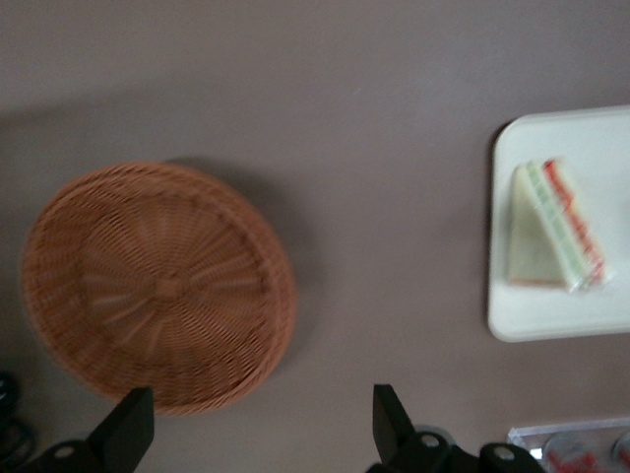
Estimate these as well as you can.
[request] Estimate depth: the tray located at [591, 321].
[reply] 18.6 inches
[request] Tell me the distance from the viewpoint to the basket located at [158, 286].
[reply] 17.7 inches
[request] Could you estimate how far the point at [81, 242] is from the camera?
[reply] 17.0 inches
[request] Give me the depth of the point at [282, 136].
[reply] 16.3 inches
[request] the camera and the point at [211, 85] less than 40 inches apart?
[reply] yes
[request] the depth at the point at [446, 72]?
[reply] 15.6 inches
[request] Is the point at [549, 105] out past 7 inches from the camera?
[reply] yes
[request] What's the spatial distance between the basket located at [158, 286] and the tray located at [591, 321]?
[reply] 20.9 inches
